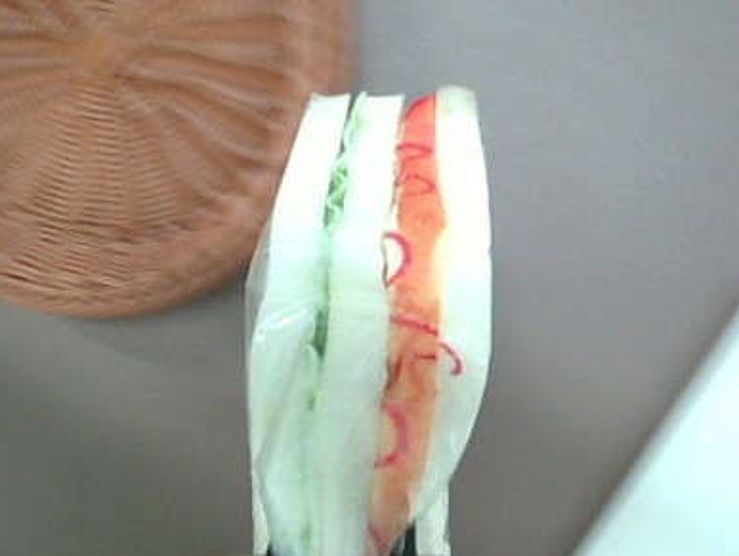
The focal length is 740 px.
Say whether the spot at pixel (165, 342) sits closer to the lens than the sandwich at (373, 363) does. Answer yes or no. no
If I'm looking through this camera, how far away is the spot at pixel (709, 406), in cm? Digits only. 44.4
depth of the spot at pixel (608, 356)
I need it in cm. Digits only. 44.8
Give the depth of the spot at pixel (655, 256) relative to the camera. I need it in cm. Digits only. 43.6
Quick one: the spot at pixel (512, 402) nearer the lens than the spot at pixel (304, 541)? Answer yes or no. no
